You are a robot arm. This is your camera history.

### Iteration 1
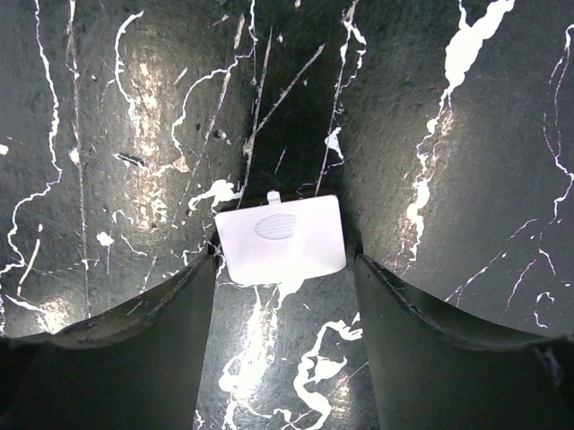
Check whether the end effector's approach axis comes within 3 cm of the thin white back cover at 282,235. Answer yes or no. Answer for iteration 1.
yes

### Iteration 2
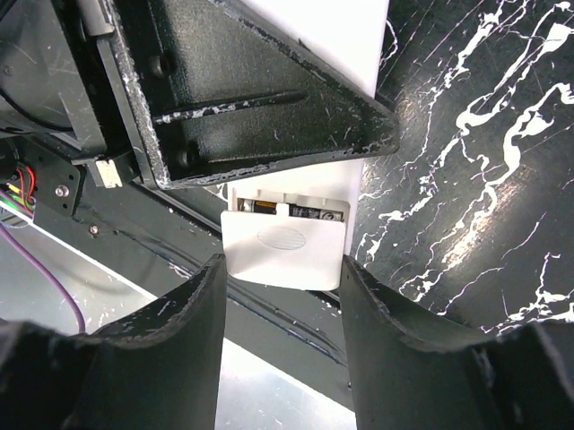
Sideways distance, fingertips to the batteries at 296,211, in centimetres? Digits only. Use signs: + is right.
+0.4
